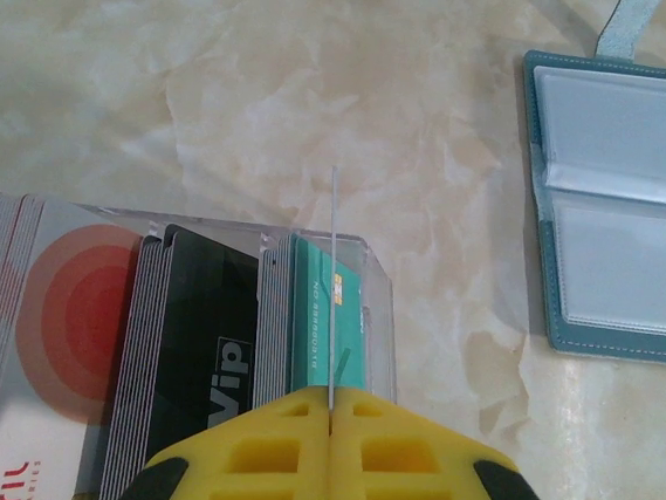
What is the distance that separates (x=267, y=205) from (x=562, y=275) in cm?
13.1

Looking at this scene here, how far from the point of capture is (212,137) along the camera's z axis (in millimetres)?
214

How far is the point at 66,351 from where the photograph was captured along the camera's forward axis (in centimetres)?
10.9

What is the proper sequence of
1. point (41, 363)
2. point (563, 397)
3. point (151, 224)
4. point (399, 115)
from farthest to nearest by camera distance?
point (399, 115) → point (563, 397) → point (151, 224) → point (41, 363)

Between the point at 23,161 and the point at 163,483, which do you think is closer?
the point at 163,483

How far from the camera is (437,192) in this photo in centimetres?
21.4

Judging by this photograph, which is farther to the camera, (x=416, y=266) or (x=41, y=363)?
(x=416, y=266)

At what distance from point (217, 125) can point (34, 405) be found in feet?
0.488

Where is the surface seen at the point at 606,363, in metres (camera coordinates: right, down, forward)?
(0.115, 0.047, 0.193)

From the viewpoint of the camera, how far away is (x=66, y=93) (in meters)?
0.215

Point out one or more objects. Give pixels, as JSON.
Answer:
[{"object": "thin teal-green card", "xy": [333, 276]}, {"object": "clear plastic box", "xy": [377, 300]}]

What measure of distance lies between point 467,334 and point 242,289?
98mm

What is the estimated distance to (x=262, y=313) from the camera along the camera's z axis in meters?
0.131

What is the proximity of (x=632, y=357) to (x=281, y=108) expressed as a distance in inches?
7.44

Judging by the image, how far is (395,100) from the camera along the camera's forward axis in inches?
9.10

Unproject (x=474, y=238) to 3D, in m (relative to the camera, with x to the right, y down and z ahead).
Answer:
(0.064, -0.005, 0.208)

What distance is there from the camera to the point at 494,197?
216 mm

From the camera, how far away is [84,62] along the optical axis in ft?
0.730
